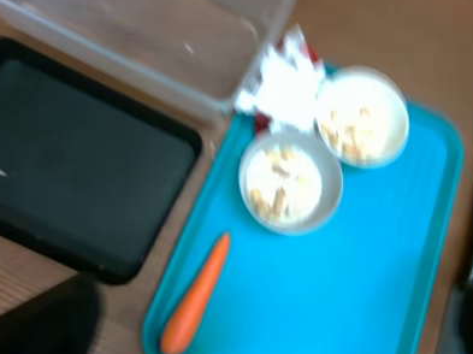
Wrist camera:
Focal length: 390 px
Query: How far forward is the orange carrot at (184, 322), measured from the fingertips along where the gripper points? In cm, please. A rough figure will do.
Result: 22
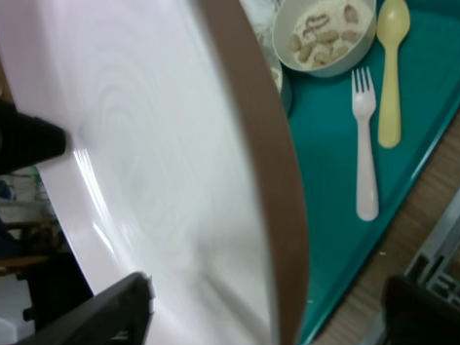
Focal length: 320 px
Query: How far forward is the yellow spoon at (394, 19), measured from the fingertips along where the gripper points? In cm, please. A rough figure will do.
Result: 29
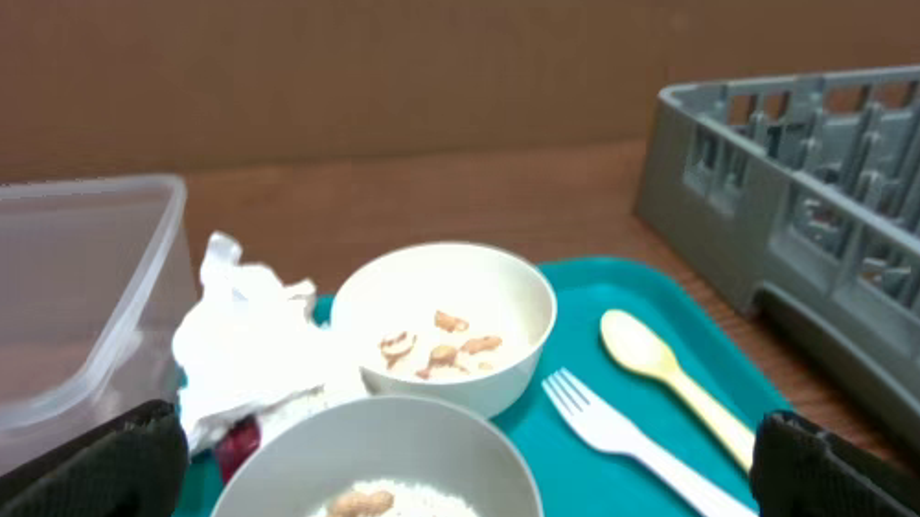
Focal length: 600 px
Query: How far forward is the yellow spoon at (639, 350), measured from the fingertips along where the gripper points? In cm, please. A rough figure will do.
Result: 20
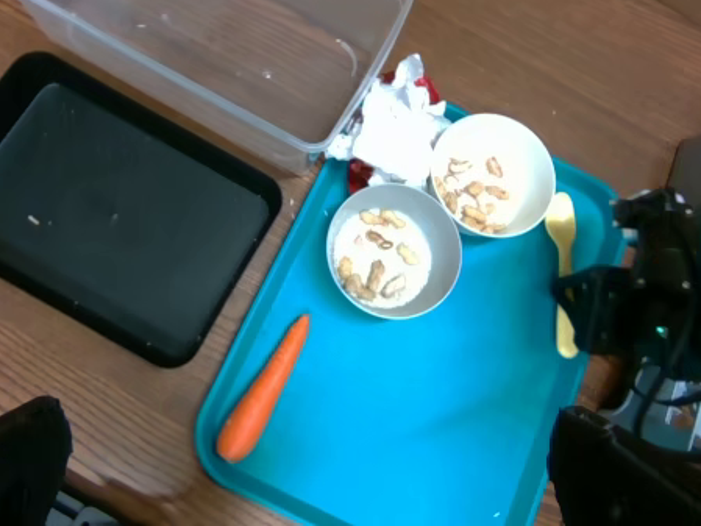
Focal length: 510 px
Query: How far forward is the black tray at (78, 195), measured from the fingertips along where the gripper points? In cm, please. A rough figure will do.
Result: 37
